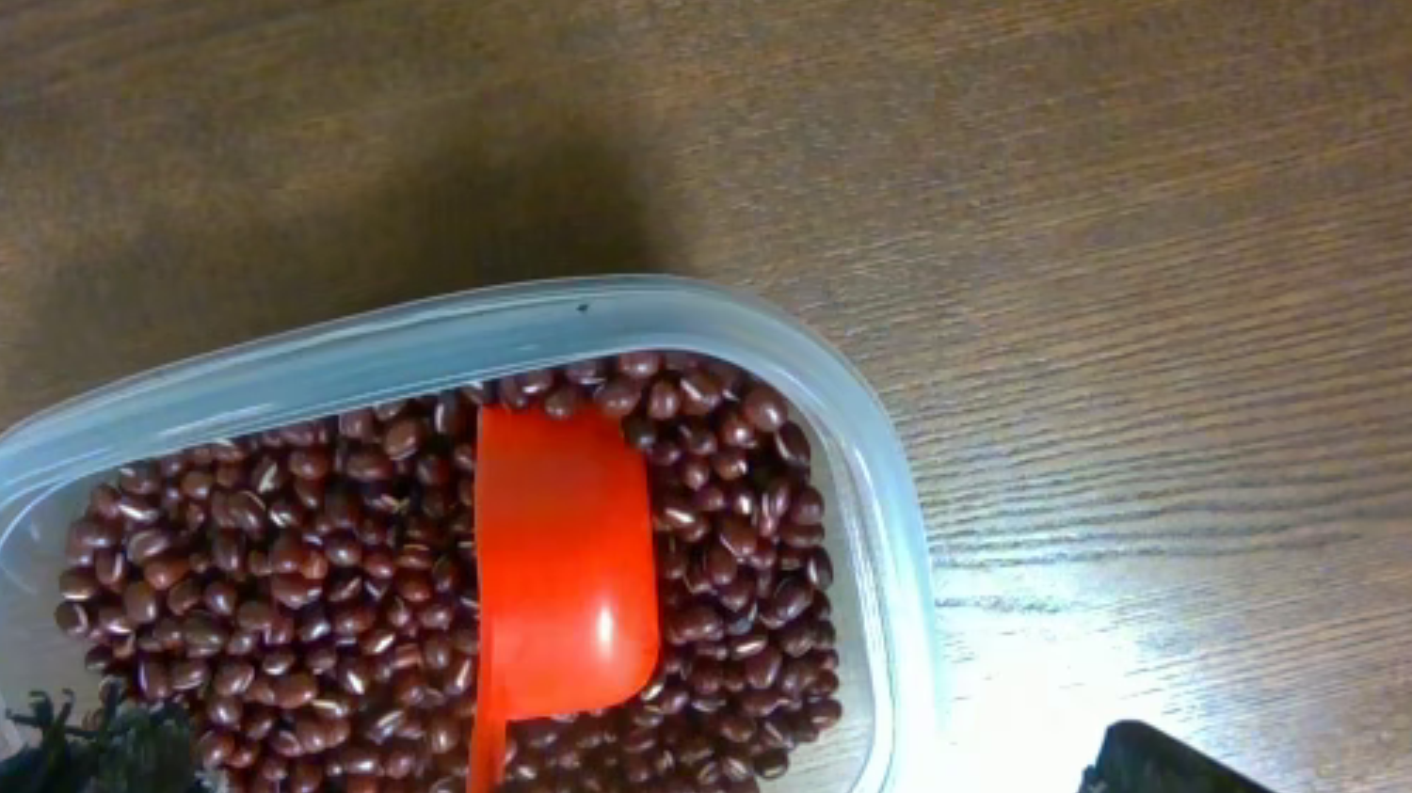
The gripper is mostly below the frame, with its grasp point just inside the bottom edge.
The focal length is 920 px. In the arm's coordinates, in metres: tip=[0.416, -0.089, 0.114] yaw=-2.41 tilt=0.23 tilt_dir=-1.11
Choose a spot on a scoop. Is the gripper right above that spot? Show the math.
Scoop: pixel (566, 577)
Where the gripper would land: (635, 569)
Error right in the image ≈ -0.011 m
Error up in the image ≈ 0.001 m
Image right, in the arm's axes = (cos(yaw), sin(yaw)) = (cos(-2.41), sin(-2.41)) = (-0.744, -0.668)
Image up, in the arm's axes = (-sin(yaw), cos(yaw)) = (0.668, -0.744)
Move = error right × image right + error up × image up = -0.011 × (-0.744, -0.668) + 0.001 × (0.668, -0.744) = (0.009, 0.007) m
Target = tip + move = (0.416, -0.089) + (0.009, 0.007) = (0.425, -0.082) m
Length of the move = √(0.009² + 0.007²) = 0.011 m
Lined up (within 0.02 m)? 0.011 < 0.02, so yes
